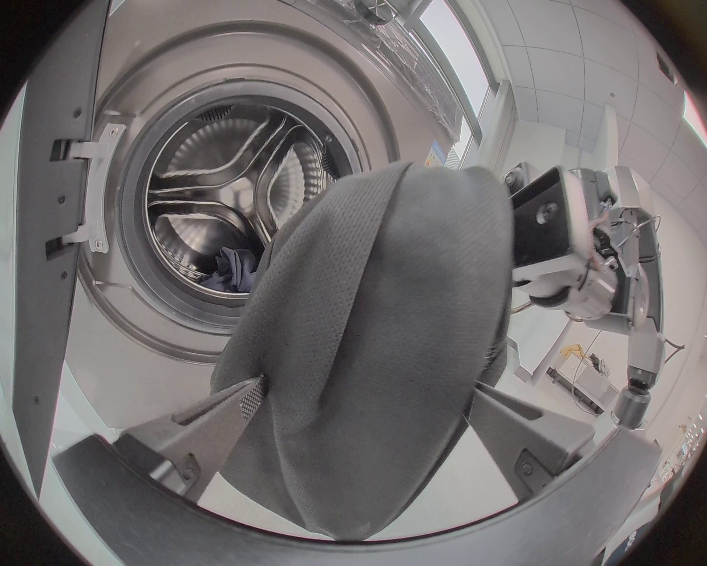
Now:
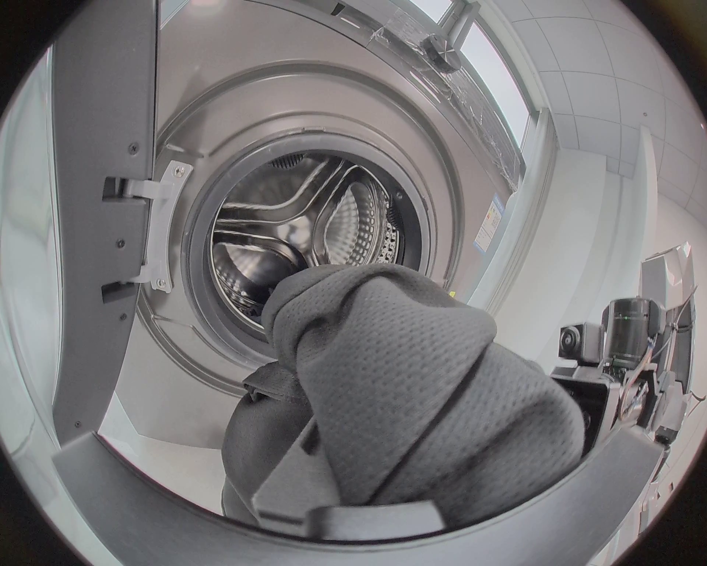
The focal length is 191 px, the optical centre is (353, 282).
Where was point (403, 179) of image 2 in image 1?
[331, 122]
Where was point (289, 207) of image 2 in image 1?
[229, 169]
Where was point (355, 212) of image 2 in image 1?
[301, 174]
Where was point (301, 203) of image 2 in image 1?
[241, 165]
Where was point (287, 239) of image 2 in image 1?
[233, 205]
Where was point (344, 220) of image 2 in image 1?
[291, 183]
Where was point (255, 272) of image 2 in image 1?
[202, 244]
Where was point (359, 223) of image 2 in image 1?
[305, 185]
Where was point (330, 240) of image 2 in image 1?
[278, 205]
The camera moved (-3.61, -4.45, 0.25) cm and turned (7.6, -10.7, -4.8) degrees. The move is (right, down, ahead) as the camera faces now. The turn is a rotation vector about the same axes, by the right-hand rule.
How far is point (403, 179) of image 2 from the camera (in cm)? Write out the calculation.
Match in image 1: (331, 122)
Lens distortion: too large to triangulate
Estimated depth ≈ 20.5 cm
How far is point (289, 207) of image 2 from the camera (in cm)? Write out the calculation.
Match in image 1: (229, 169)
Lens distortion: too large to triangulate
Estimated depth ≈ 42.0 cm
